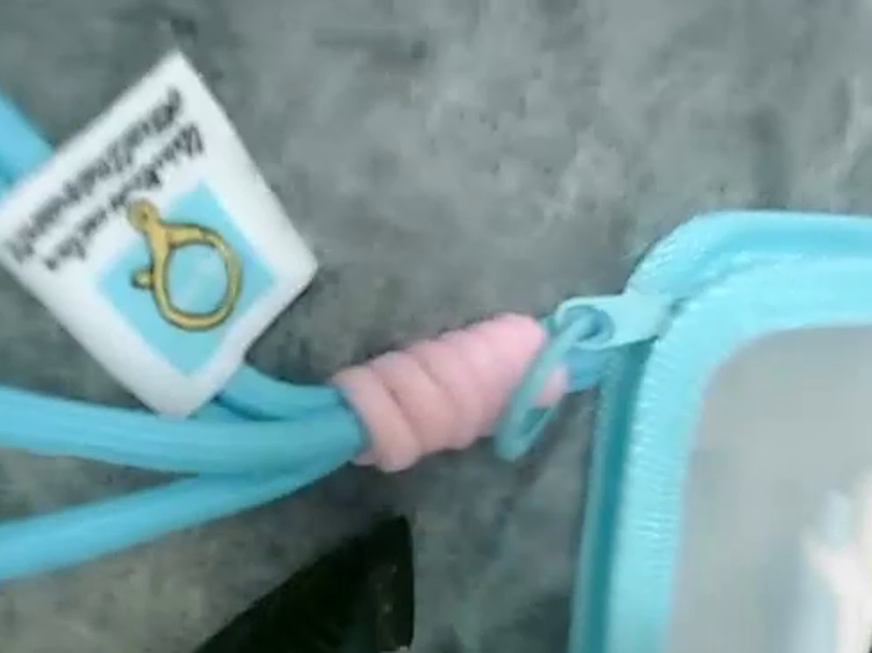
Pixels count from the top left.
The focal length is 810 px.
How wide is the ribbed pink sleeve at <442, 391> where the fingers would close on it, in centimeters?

about 1.7cm

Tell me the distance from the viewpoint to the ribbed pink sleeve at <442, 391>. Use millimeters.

about 110mm

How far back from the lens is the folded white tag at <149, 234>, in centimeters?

about 9.1cm

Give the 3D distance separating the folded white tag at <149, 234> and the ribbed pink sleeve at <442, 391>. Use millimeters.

about 41mm

